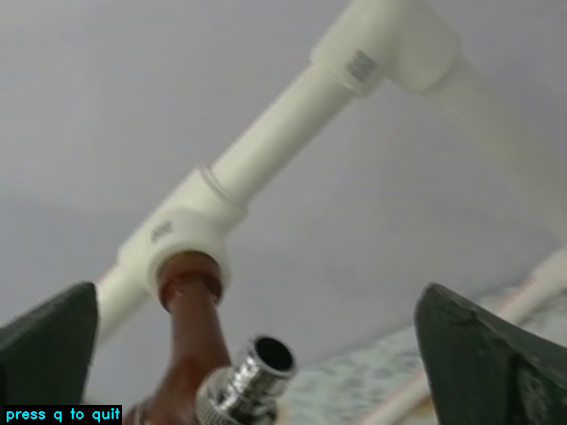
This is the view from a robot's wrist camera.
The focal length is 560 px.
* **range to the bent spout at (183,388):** 0.175 m
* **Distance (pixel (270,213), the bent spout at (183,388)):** 0.468 m
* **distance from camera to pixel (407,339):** 0.686 m
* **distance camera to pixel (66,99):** 0.593 m
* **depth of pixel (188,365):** 0.183 m
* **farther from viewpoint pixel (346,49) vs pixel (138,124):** pixel (138,124)
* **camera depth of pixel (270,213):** 0.640 m
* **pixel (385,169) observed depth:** 0.573 m
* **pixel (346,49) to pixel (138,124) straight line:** 0.407 m
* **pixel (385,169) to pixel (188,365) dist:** 0.423 m
